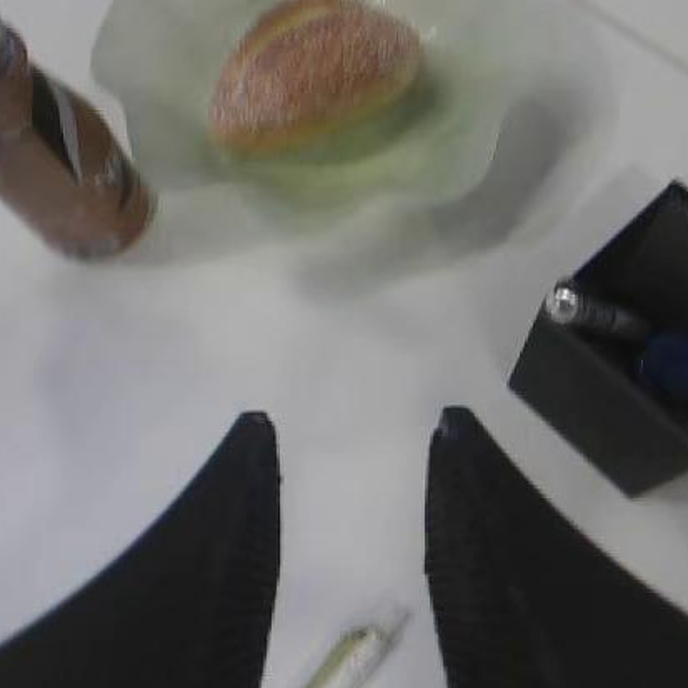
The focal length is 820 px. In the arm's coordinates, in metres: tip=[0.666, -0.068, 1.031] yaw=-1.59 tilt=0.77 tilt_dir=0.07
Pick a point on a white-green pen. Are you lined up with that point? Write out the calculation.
White-green pen: at (353, 658)
Spot straight below the gripper: (382, 507)
Error right in the image ≈ -0.012 m
Error up in the image ≈ -0.057 m
Image right, in the arm's axes = (cos(yaw), sin(yaw)) = (cos(-1.59), sin(-1.59)) = (-0.019, -1.000)
Image up, in the arm's axes = (-sin(yaw), cos(yaw)) = (1.000, -0.019)
Move = error right * image right + error up * image up = -0.012 * (-0.019, -1.000) + (-0.057) * (1.000, -0.019) = (-0.057, 0.013) m
Goal = tip + move = (0.666, -0.068) + (-0.057, 0.013) = (0.609, -0.055) m
Distance to move = sqrt((-0.057)^2 + 0.013^2) = 0.058 m
Lined up (within 0.02 m)? 0.058 >= 0.02, so no
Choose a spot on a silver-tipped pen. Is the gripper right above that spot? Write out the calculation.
Silver-tipped pen: at (595, 312)
Spot straight below the gripper: (382, 507)
Error right in the image ≈ 0.075 m
Error up in the image ≈ 0.058 m
Image right, in the arm's axes = (cos(yaw), sin(yaw)) = (cos(-1.59), sin(-1.59)) = (-0.019, -1.000)
Image up, in the arm's axes = (-sin(yaw), cos(yaw)) = (1.000, -0.019)
Move = error right * image right + error up * image up = 0.075 * (-0.019, -1.000) + 0.058 * (1.000, -0.019) = (0.057, -0.076) m
Goal = tip + move = (0.666, -0.068) + (0.057, -0.076) = (0.723, -0.144) m
Distance to move = sqrt(0.057^2 + (-0.076)^2) = 0.095 m
Lined up (within 0.02 m)? 0.095 >= 0.02, so no
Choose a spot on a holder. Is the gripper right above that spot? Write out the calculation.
Holder: at (678, 334)
Spot straight below the gripper: (382, 507)
Error right in the image ≈ 0.129 m
Error up in the image ≈ 0.068 m
Image right, in the arm's axes = (cos(yaw), sin(yaw)) = (cos(-1.59), sin(-1.59)) = (-0.019, -1.000)
Image up, in the arm's axes = (-sin(yaw), cos(yaw)) = (1.000, -0.019)
Move = error right * image right + error up * image up = 0.129 * (-0.019, -1.000) + 0.068 * (1.000, -0.019) = (0.066, -0.130) m
Goal = tip + move = (0.666, -0.068) + (0.066, -0.130) = (0.732, -0.198) m
Distance to move = sqrt(0.066^2 + (-0.130)^2) = 0.146 m
Lined up (within 0.02 m)? 0.146 >= 0.02, so no
